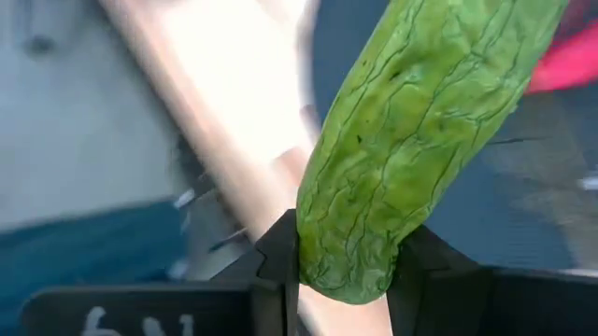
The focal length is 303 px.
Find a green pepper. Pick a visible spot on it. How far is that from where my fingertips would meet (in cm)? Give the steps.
Where the fingertips would meet: at (333, 221), depth ≈ 10.9 cm
Green pepper: at (411, 140), depth ≈ 6.8 cm
Ahead = object depth - fingertip depth = 6.8 - 10.9 = -4.1 cm
Right of the fingertips ≈ 1.4 cm
Down from the fingertips ≈ -2.5 cm
Total distance = √(ahead² + right² + down²) = √((-4.1)² + 1.4² + (-2.5)²) = 5.0 cm
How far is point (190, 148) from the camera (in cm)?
31.8
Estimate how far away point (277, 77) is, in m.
0.30
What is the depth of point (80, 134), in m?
0.35
